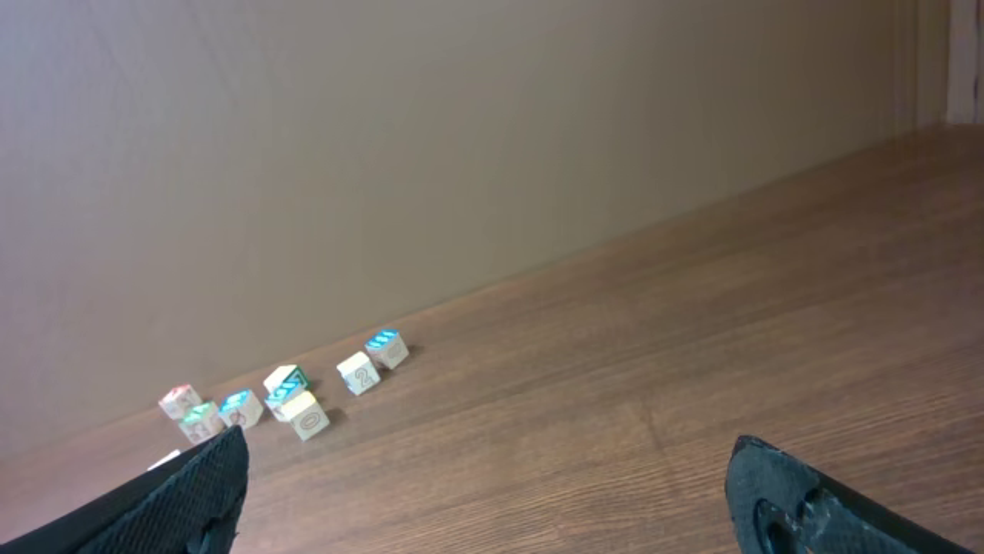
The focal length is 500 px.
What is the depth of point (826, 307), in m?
0.383
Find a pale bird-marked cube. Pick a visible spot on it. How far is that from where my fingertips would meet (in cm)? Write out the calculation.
Where the fingertips would meet: pixel (486, 459), depth ~ 9.5 cm
Pale bird-marked cube: pixel (302, 410), depth ~ 47.5 cm
Ahead = object depth - fingertip depth = 47.5 - 9.5 = 38.0 cm
Right of the fingertips ~ -17.7 cm
Down from the fingertips ~ 9.4 cm
Total distance = sqrt(ahead**2 + right**2 + down**2) = sqrt(38.0**2 + (-17.7)**2 + 9.4**2) = 43.0 cm
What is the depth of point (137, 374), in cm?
66.8
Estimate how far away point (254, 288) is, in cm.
63.0
